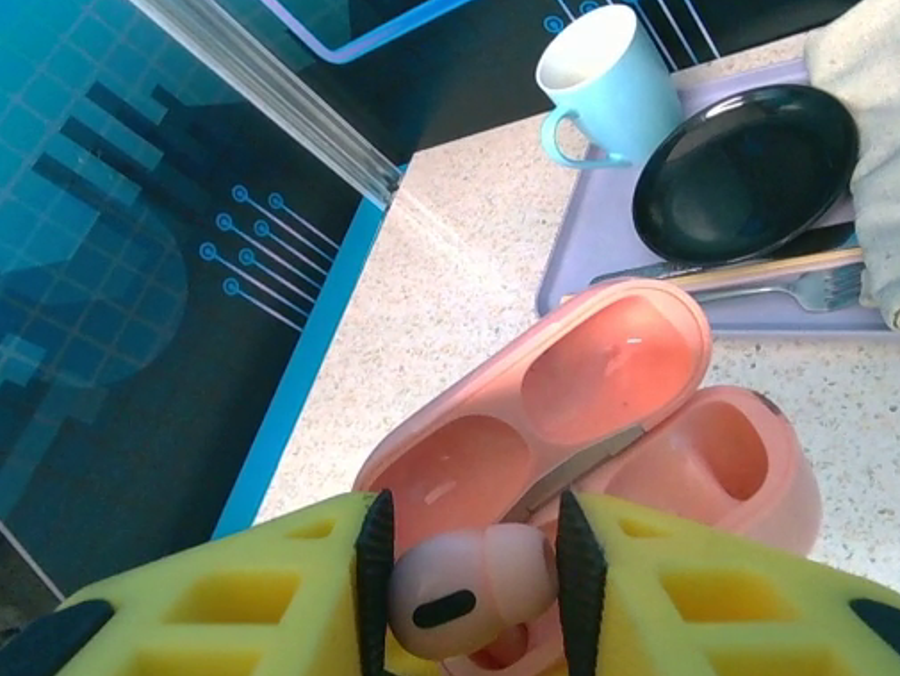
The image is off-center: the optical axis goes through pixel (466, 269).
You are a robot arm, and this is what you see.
- Where would the pink earbud be in the camera's coordinate system (x forward, y left, z up)? Give x, y, z in inches.
= 3.3, 0.0, -1.5
